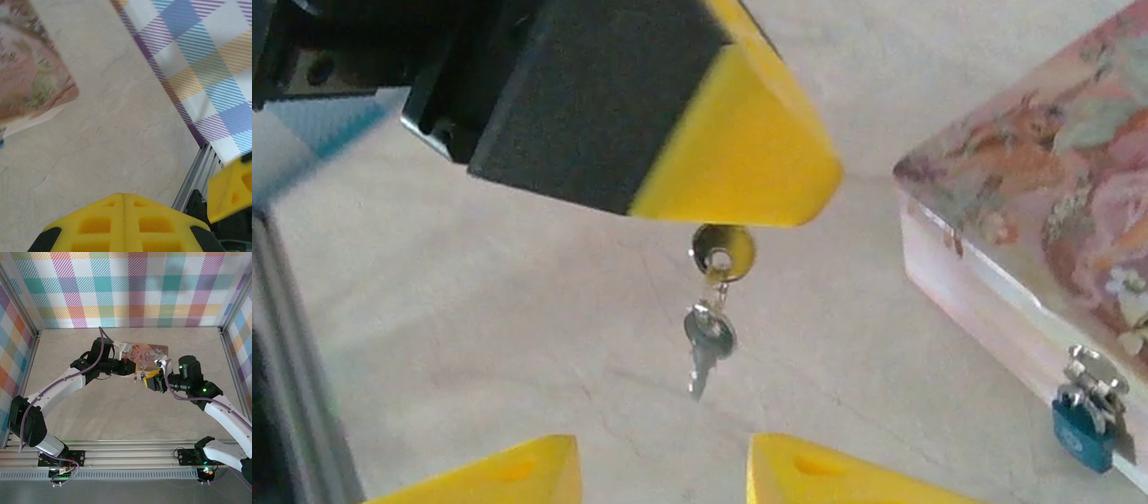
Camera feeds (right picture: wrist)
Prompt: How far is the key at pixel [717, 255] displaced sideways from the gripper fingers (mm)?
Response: That's 12 mm to the right.

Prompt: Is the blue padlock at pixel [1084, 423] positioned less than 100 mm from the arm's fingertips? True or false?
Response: false

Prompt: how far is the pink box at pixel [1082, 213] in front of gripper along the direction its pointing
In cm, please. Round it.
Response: 18 cm more.

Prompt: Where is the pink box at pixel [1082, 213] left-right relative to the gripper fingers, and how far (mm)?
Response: It comes to 178 mm to the right.

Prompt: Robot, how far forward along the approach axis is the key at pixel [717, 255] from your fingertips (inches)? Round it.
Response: Roughly 2 in ahead of the tips.

